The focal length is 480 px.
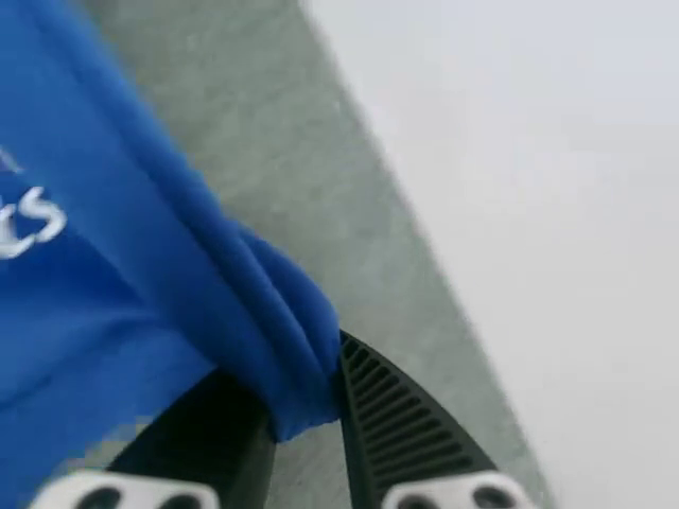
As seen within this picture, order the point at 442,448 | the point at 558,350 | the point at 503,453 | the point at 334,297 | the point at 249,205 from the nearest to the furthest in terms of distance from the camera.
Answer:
the point at 442,448 → the point at 249,205 → the point at 334,297 → the point at 558,350 → the point at 503,453

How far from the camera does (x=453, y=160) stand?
301 millimetres

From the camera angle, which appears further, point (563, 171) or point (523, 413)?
point (523, 413)

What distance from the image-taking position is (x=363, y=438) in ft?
0.306

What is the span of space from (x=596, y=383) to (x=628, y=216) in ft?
0.456

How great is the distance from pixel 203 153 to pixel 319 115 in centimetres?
8.4

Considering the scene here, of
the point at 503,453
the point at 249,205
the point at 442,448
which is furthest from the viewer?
the point at 503,453

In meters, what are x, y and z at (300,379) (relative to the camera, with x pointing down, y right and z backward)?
(0.031, -0.012, -0.121)

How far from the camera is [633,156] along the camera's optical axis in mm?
248

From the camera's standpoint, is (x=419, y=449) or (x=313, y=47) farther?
(x=313, y=47)

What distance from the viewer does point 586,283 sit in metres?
0.302

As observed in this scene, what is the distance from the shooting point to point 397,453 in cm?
8.8

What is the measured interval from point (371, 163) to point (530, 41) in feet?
0.373

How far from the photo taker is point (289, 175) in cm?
26.2

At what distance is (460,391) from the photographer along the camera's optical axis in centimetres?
36.1

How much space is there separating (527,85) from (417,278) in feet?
0.464

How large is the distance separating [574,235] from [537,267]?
3.5 cm

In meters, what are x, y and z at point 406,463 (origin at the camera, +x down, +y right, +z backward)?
(0.037, 0.010, -0.086)

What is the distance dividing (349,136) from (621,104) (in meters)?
0.148

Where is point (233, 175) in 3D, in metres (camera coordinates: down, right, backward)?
(-0.039, -0.057, -0.237)

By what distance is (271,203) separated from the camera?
252 millimetres

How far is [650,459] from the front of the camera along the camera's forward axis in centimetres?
35.5

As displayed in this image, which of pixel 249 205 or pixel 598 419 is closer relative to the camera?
pixel 249 205
